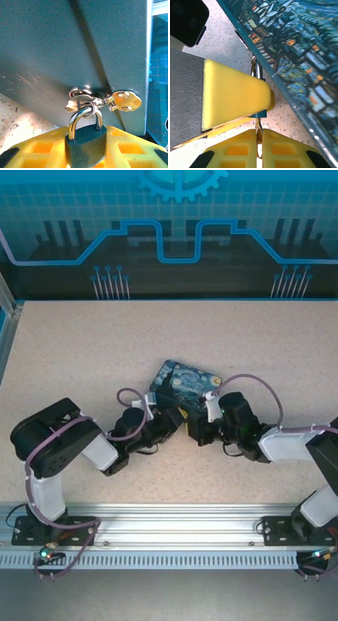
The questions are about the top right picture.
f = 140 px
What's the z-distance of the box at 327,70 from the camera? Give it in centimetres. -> 5.2
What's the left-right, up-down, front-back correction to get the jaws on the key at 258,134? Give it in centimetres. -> 0.1 left / 1.0 up / 0.8 back
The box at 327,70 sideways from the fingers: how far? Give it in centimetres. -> 2.5 right
